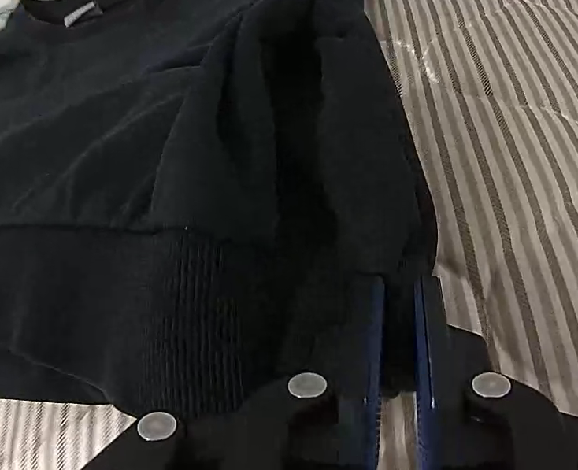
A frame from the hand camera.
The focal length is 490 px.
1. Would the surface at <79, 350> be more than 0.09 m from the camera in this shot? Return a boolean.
True
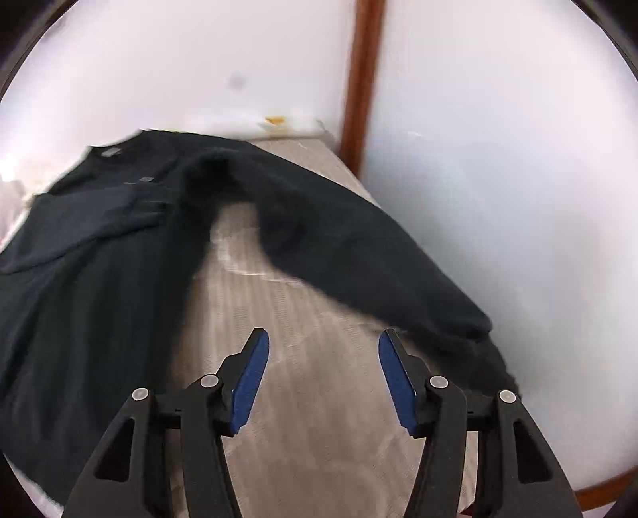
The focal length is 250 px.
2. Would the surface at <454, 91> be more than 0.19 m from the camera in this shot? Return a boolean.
True
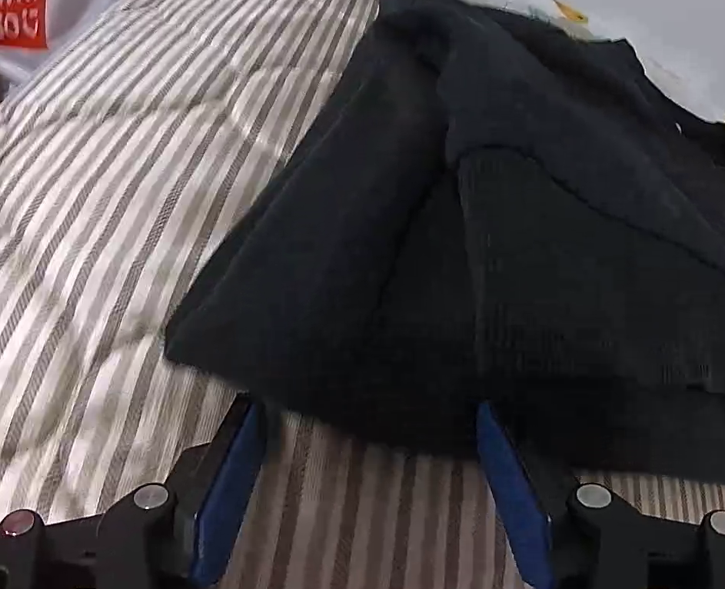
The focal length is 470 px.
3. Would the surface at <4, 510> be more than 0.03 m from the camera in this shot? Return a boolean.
True
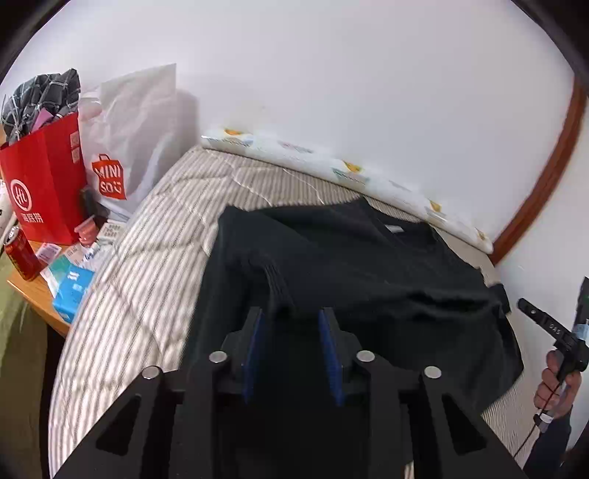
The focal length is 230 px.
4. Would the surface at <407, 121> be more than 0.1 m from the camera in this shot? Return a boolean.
True
